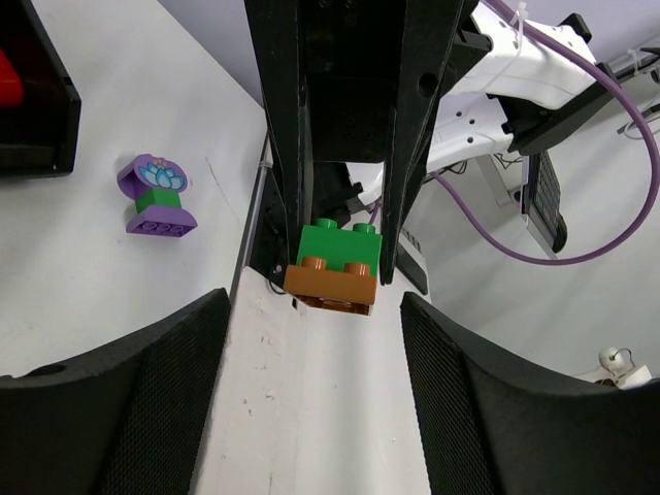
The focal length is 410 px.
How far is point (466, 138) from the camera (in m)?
0.456
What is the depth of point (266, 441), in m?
0.430
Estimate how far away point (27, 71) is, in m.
0.319
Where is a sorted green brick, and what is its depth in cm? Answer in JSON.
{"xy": [340, 246], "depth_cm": 15.2}
